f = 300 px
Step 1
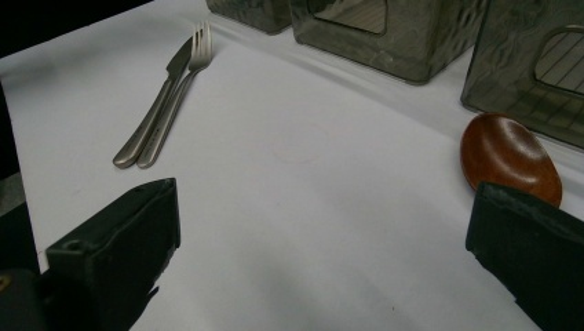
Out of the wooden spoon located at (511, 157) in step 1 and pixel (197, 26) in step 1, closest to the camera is the wooden spoon located at (511, 157) in step 1.
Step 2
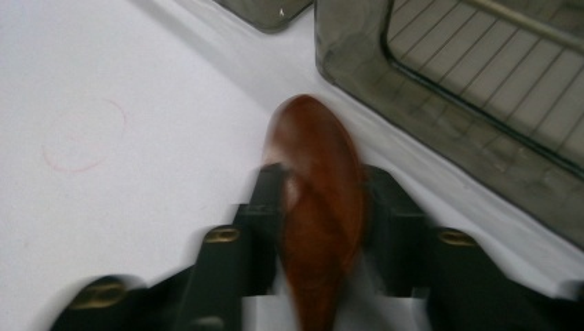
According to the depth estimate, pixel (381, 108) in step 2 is 12.2 cm from the camera.
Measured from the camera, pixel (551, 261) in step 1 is 6.4 cm away.
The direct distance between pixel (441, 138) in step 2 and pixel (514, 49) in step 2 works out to 7.0 cm.
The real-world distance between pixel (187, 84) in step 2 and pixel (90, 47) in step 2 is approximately 6.8 cm.
